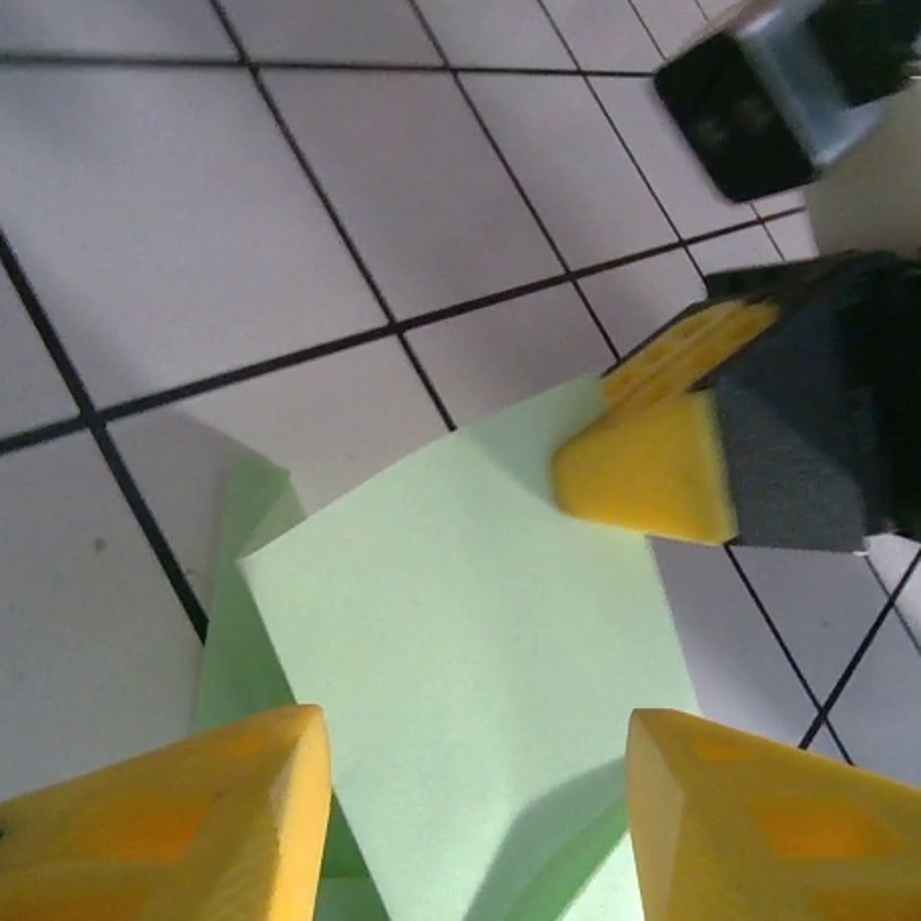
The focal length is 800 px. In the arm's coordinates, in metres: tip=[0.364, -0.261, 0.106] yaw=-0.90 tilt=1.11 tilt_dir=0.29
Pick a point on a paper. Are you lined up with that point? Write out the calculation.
Paper: pixel (478, 635)
Where the gripper would land if it went straight down: (180, 815)
Gap right in the picture ≈ 0.040 m
Gap up in the picture ≈ 0.034 m
Picture right, in the arm's axes = (cos(yaw), sin(yaw)) = (cos(-0.90), sin(-0.90)) = (0.622, -0.783)
Picture up, in the arm's axes = (-sin(yaw), cos(yaw)) = (0.783, 0.622)
Move = gap right × picture right + gap up × picture up = 0.040 × (0.622, -0.783) + 0.034 × (0.783, 0.622) = (0.052, -0.010) m
New position = tip + move = (0.364, -0.261) + (0.052, -0.010) = (0.416, -0.271) m
Length of the move = √(0.052² + (-0.010)²) = 0.053 m
Lined up (within 0.02 m)? 0.053 ≥ 0.02, so no
